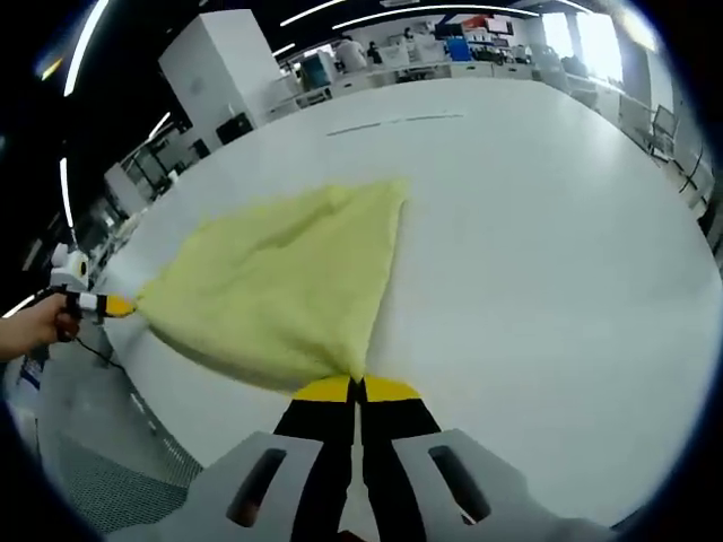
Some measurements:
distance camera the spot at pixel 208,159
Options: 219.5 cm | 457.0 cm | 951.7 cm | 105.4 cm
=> 105.4 cm
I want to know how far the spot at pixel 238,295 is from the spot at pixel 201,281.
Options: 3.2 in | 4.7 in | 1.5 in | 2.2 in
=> 3.2 in
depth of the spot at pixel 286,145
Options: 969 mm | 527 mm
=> 527 mm
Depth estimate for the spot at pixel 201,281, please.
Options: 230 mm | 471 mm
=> 230 mm
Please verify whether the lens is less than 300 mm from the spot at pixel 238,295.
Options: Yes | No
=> Yes
